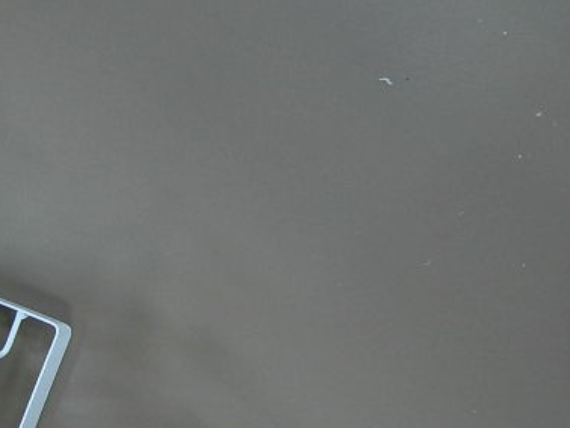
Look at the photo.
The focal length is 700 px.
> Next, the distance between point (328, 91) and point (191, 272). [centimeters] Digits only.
12.8
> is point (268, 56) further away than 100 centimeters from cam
No.
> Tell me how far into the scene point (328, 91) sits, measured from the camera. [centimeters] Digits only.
40.2
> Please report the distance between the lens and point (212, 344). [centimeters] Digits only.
38.4
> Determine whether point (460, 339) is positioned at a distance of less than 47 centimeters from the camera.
Yes.
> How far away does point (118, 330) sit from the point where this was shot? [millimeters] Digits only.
397
